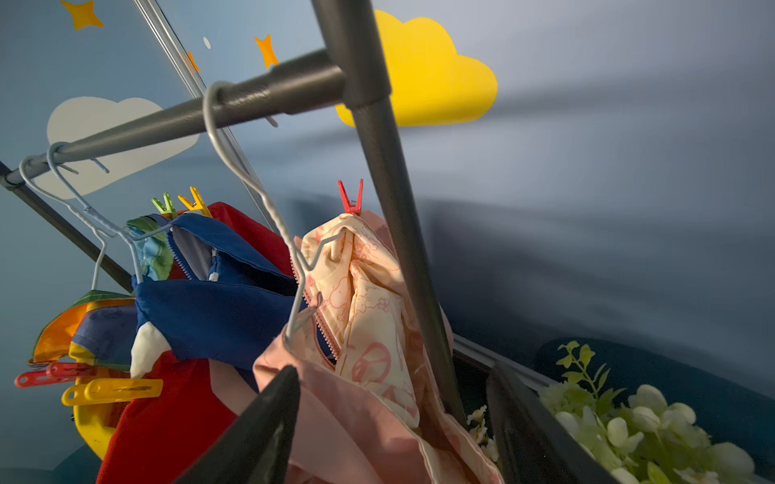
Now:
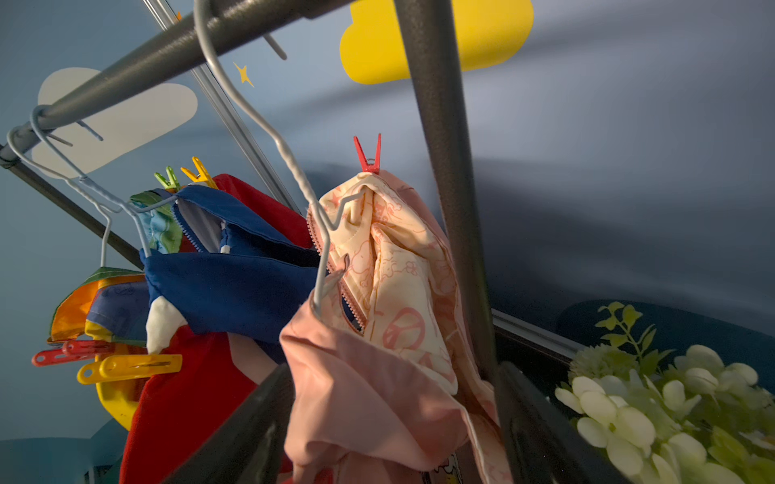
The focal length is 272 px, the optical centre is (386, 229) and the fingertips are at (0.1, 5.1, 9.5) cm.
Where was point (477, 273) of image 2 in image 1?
[432, 314]
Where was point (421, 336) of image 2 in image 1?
[387, 370]
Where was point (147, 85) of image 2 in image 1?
[157, 140]
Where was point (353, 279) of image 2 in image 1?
[330, 313]
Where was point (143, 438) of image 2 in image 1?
[119, 463]
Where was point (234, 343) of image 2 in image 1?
[214, 370]
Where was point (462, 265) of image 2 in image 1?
[418, 306]
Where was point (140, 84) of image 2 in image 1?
[152, 140]
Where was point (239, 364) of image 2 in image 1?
[218, 391]
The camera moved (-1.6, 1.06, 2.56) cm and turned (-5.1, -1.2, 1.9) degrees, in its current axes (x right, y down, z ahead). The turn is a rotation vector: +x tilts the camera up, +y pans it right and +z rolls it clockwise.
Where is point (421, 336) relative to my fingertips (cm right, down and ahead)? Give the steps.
Same point in image 1: (387, 370)
Lens distortion: small
Without the rotation = (387, 370) rotated by (5.1, 1.2, -1.9) degrees = (397, 340)
Shift in x = 397 - 421 = -24 px
Pixels from centre = 397 - 386 = 11 px
Depth = (focal length · move right - pixels from centre · move ahead) / shift = (272 · (-1.6) - 11 · 2.56) / (-24) = (-435.2 - 28.16) / (-24) = -463.36 / (-24) = 19.3 cm
Right of the camera ≈ 2.5 cm
Down from the camera ≈ 7.1 cm
From the fingertips = (right, down, depth) - fingertips = (2.5, 7.1, 19.3) - (0.1, 5.1, 9.5) = (2.4, 2.0, 9.8) cm
Between the fingers? no
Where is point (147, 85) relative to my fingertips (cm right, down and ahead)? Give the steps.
Same point in image 1: (157, 140)
Lens distortion: small
Without the rotation = (157, 140) rotated by (5.1, 1.2, -1.9) degrees = (156, 122)
Shift in y = 122 - 85 = 37 px
Pixels from centre = 122 - 229 = -107 px
Depth = (focal length · move down - pixels from centre · move ahead) / shift = (272 · 1.06 - (-107) · 2.56) / 37 = (288.32 - (-273.92)) / 37 = 562.24 / 37 = 15.2 cm
Right of the camera ≈ -13.5 cm
Down from the camera ≈ -7.5 cm
From the fingertips = (right, down, depth) - fingertips = (-13.5, -7.5, 15.2) - (0.1, 5.1, 9.5) = (-13.6, -12.6, 5.7) cm
Between the fingers? no
